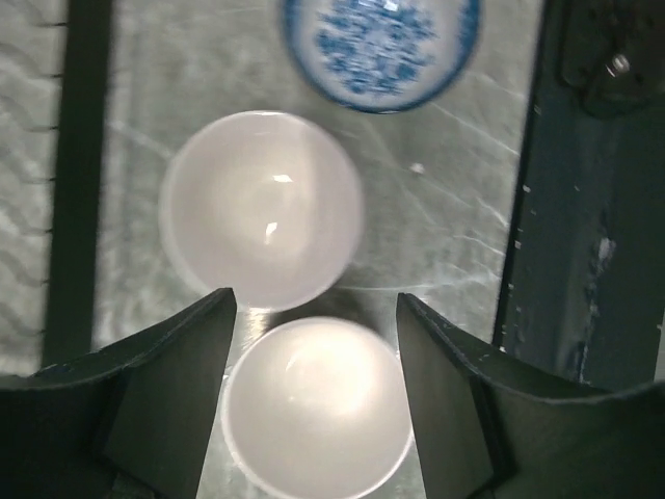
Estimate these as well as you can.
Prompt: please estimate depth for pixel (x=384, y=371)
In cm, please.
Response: 27.3

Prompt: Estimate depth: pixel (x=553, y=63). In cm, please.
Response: 29.3

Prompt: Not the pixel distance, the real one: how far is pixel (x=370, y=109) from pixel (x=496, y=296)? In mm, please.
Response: 166

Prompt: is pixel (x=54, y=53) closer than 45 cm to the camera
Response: Yes

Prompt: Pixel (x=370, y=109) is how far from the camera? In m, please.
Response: 0.243

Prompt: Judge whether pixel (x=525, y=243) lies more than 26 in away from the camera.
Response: No

